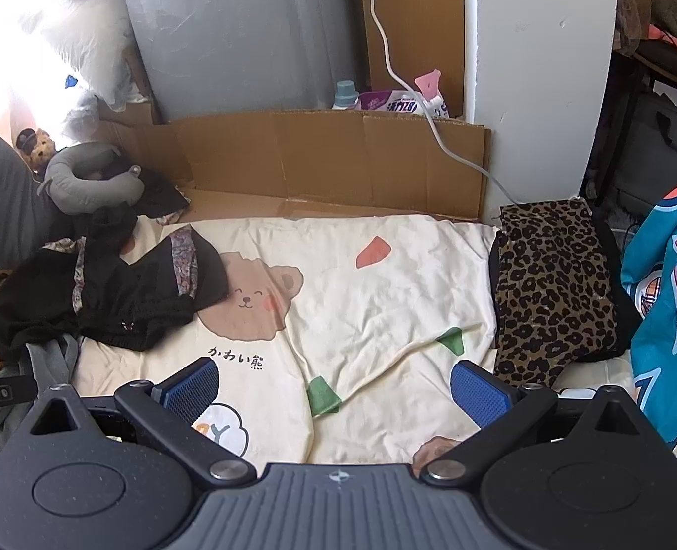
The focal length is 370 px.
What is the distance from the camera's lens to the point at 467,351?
52.7cm

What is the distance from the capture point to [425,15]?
707 millimetres

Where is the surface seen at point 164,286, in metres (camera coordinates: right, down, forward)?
(-0.326, 0.021, 0.644)

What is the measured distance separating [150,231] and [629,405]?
88.9 centimetres

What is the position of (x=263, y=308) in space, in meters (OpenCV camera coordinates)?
(-0.130, 0.058, 0.636)

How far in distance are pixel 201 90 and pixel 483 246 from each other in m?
0.707

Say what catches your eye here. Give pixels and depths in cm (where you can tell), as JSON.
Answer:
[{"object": "white cable", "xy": [387, 61]}, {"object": "folded leopard-print garment", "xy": [549, 286], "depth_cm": 49.5}]

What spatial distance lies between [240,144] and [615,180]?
0.902 meters

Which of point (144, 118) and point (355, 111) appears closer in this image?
point (355, 111)

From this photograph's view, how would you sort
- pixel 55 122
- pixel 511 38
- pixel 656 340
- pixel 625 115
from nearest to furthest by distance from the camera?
pixel 656 340 < pixel 511 38 < pixel 625 115 < pixel 55 122

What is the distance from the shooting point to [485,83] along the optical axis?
20.57 inches

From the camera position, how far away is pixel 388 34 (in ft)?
2.508

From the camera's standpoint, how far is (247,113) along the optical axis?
29.32 inches

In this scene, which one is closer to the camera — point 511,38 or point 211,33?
point 511,38

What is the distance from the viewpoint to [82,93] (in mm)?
705

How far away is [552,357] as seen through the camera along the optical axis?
0.455 m

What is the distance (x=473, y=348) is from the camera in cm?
52.5

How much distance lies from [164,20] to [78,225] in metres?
0.518
